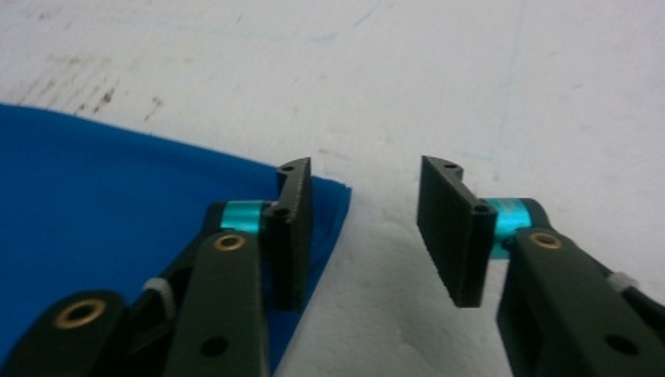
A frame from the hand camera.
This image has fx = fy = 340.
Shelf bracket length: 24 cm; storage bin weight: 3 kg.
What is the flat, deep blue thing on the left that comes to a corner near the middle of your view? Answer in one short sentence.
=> It is a piece of blue cloth.
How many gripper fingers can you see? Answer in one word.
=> Two
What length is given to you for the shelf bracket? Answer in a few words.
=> 24 cm
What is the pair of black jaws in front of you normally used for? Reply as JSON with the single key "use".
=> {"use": "gripping and holding objects"}
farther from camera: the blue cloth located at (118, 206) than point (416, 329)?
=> yep
